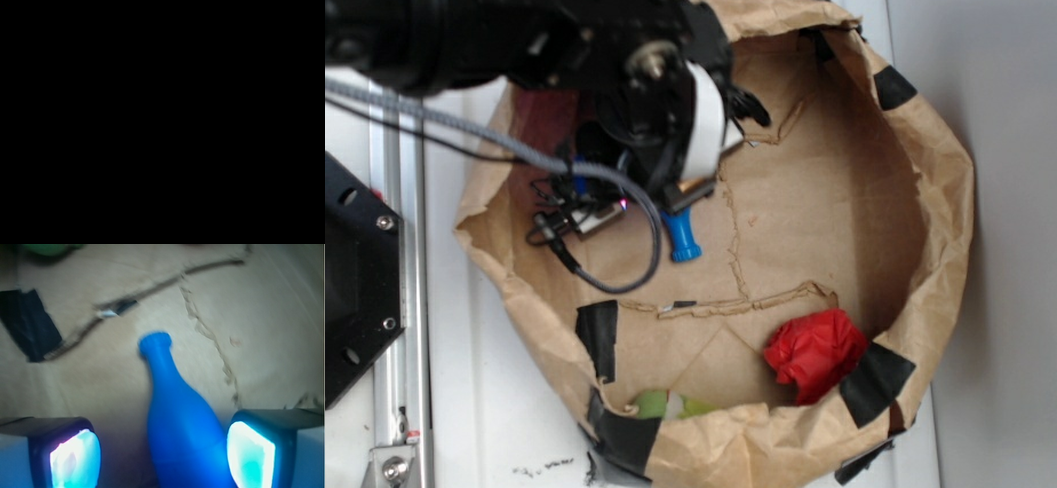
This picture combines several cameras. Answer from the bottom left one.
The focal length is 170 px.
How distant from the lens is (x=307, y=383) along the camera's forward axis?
8.9cm

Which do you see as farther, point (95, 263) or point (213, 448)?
point (95, 263)

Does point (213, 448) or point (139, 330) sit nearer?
point (213, 448)

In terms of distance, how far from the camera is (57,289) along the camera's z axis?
0.10m

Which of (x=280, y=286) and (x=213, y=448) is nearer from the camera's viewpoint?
(x=213, y=448)

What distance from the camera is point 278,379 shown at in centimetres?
9.1

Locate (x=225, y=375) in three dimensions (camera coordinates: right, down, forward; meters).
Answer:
(0.040, 0.004, 0.093)

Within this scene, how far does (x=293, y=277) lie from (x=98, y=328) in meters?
0.13

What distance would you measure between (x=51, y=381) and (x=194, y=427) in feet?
0.28

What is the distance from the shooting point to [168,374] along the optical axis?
0.264 ft

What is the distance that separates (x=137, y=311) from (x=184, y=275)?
3.6cm

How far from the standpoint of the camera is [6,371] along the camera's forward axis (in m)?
0.09

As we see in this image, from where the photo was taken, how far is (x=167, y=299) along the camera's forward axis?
9.9 cm

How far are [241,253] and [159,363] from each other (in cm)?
8.9

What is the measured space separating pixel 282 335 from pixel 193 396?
0.07 m

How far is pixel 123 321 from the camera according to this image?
0.10 m

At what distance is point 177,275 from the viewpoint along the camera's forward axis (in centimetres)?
10.0

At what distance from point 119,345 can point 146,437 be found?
54 millimetres

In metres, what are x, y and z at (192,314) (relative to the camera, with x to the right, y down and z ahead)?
(0.022, -0.032, 0.098)

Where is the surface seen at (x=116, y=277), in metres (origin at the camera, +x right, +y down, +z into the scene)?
(-0.023, -0.055, 0.101)

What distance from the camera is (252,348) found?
0.308 feet
